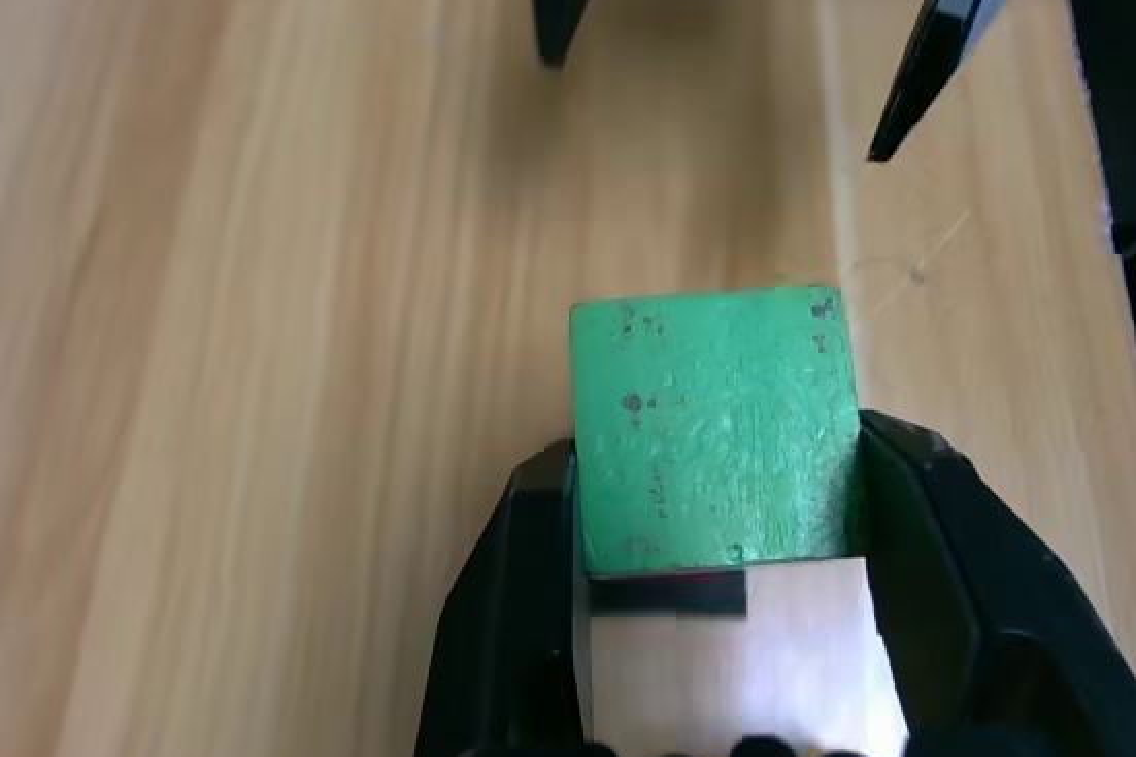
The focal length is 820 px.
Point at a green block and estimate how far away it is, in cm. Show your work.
Position in the image: (714, 399)
Edge pixels: (576, 441), (857, 418)
Span in the image = √((857 - 576)² + (441 - 418)²) = 282 px
True span ≈ 4.1 cm
Depth = focal length · true span / span in the image = 820 · 4.1 / 282 = 11.9 cm
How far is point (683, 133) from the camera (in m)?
0.278
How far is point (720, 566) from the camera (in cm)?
11.7
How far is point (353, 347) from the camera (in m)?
0.254
